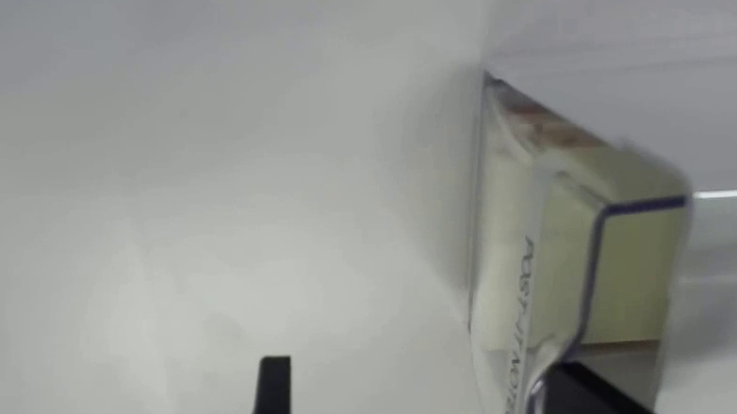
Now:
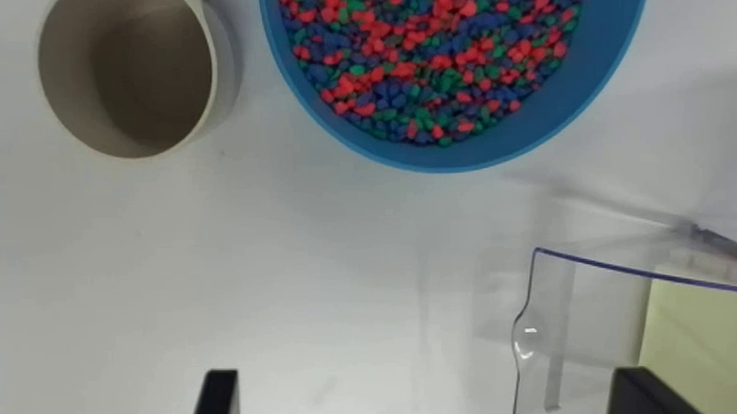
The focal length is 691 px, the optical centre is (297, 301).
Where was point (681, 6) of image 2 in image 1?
out of view
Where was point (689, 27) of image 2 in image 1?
out of view
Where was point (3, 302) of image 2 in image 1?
out of view
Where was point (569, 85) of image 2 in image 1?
out of view
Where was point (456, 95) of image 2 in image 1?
out of view
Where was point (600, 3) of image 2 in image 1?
out of view
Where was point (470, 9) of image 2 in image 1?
out of view
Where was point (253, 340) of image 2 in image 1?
out of view
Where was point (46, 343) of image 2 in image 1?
out of view
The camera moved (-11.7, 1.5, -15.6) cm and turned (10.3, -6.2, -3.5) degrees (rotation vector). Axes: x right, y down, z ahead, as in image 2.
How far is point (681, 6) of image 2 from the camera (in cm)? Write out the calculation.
Same point in image 1: out of view, so can't triangulate
Depth by eye ≈ 36.8 cm
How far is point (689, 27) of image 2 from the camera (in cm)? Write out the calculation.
Same point in image 1: out of view, so can't triangulate
Depth by eye ≈ 37.1 cm
